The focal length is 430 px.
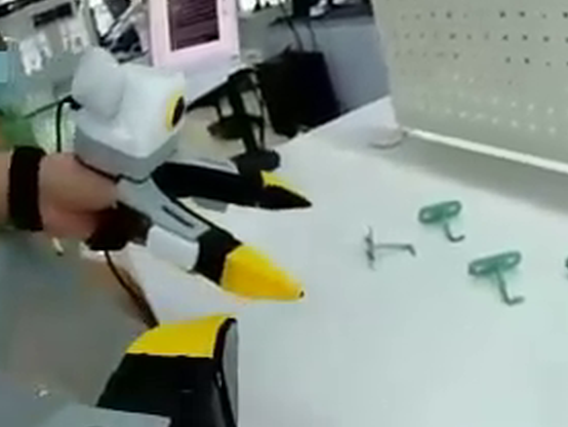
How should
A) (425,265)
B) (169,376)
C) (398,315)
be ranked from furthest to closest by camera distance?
(425,265) → (398,315) → (169,376)

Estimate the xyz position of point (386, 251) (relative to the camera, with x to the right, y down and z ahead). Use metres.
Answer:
(0.096, 0.037, 0.408)

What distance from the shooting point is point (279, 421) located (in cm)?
28.4

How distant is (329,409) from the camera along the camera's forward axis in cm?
28.0

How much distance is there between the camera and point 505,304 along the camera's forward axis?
0.297 m

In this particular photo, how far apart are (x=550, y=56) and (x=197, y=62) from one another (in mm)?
753

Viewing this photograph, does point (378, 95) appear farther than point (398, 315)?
Yes

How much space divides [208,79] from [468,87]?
0.529m

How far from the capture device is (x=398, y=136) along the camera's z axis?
617 mm

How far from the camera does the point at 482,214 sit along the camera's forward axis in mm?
402

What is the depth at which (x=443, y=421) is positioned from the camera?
0.240 meters

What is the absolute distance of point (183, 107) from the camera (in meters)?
0.297

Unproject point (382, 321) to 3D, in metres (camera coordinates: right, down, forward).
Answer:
(0.073, 0.087, 0.334)

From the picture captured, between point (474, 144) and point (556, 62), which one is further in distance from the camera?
point (474, 144)

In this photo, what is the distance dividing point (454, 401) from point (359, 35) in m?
2.346

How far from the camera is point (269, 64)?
9.453 ft

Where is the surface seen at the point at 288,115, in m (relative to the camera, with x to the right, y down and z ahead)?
(0.021, -0.667, 2.962)

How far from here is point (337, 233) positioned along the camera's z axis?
1.513 feet

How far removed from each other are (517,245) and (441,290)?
84mm

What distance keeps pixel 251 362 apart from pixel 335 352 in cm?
7.0

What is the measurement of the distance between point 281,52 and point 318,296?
275.7cm

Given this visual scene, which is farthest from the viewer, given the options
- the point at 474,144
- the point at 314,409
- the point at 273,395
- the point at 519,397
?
the point at 474,144

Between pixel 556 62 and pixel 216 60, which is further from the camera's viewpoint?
pixel 216 60
